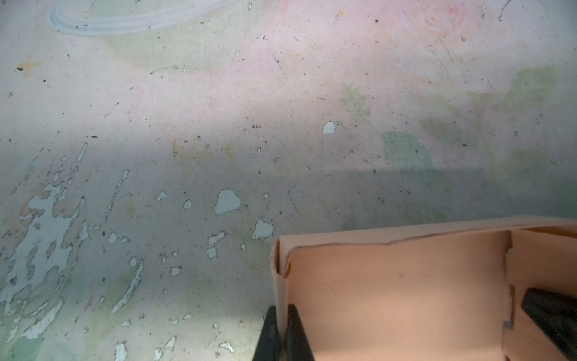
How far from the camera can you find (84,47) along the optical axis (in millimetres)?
195

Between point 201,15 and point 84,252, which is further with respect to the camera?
point 201,15

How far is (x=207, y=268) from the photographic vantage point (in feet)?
0.508

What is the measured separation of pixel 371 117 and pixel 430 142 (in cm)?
5.0

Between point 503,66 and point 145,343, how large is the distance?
1.154 ft

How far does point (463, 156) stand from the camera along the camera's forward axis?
160mm

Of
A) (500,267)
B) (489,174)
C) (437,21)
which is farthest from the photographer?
(437,21)

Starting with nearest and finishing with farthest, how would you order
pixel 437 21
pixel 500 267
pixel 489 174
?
pixel 500 267, pixel 489 174, pixel 437 21

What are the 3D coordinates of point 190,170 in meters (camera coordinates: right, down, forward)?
(-0.075, -0.020, 0.169)

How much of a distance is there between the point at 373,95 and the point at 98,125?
24.2cm

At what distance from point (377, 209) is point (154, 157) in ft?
0.614

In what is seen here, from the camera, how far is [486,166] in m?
0.158

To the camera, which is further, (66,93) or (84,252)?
(66,93)

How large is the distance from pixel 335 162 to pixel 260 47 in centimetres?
12.2

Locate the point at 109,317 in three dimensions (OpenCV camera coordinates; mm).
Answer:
(-130, 84, 153)

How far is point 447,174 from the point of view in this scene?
15.8cm

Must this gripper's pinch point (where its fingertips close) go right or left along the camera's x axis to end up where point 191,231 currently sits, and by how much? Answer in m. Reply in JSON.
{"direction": "left", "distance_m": 0.070}

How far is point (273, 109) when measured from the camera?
0.174m

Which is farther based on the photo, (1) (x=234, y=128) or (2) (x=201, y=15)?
(2) (x=201, y=15)

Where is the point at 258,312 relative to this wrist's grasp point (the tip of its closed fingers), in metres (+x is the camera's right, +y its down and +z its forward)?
(-0.015, 0.027, 0.054)

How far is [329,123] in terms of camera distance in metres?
0.170

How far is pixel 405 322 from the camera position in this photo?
12.6 centimetres

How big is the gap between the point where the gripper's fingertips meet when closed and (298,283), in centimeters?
2.9

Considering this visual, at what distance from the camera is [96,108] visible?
0.183 metres

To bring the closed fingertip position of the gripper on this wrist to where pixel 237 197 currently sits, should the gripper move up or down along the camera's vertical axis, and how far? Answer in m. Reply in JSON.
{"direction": "up", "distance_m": 0.050}

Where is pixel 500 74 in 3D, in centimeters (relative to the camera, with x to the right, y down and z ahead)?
(18.4, -9.7, 17.0)

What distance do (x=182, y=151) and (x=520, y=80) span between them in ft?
0.944
